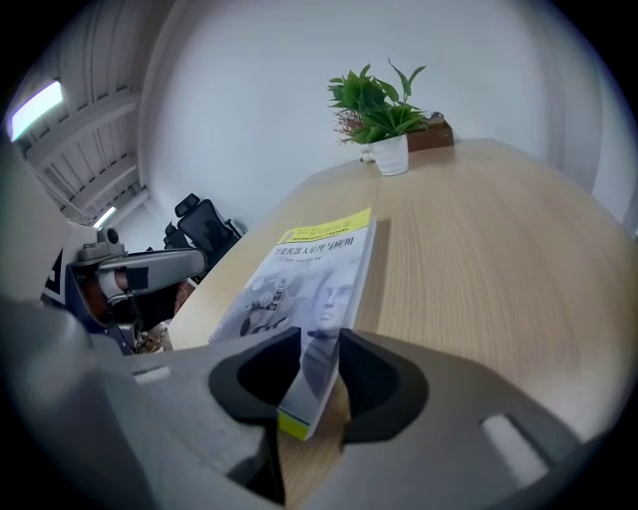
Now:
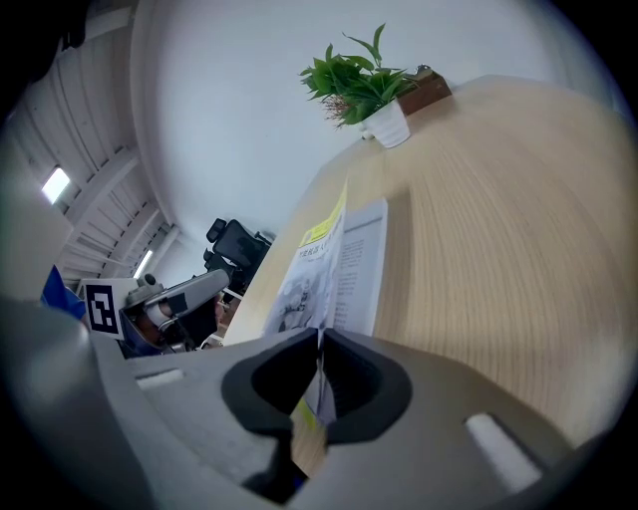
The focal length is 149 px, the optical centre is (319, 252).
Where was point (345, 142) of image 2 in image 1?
[342, 159]
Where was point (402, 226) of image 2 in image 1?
[387, 247]
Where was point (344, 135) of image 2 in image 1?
[344, 152]
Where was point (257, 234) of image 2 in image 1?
[228, 221]
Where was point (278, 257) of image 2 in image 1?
[249, 250]
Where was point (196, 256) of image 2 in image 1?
[158, 228]
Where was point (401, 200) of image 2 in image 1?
[388, 224]
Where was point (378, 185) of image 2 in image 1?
[368, 206]
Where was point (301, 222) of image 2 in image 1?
[282, 221]
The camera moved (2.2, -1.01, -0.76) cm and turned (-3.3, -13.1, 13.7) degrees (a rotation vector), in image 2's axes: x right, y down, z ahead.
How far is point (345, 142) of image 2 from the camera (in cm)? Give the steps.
Match in image 1: (342, 159)
Lens distortion: too large to triangulate
Depth by eye ≈ 70.8 cm
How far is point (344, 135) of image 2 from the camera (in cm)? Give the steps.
Match in image 1: (344, 152)
Lens distortion: too large to triangulate
Depth by eye ≈ 67.7 cm
